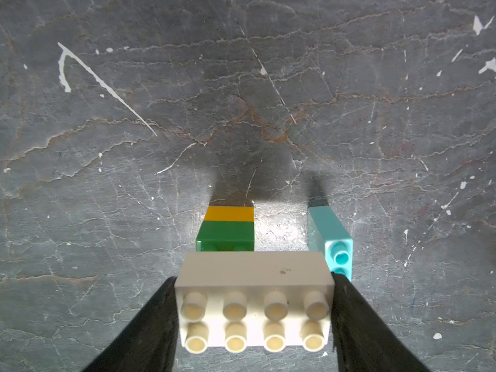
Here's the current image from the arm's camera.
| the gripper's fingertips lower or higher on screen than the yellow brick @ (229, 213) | lower |
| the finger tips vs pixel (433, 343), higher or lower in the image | higher |
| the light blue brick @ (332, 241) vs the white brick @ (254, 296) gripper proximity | white brick |
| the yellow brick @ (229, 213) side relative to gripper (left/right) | left |
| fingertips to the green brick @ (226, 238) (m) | 0.03 |
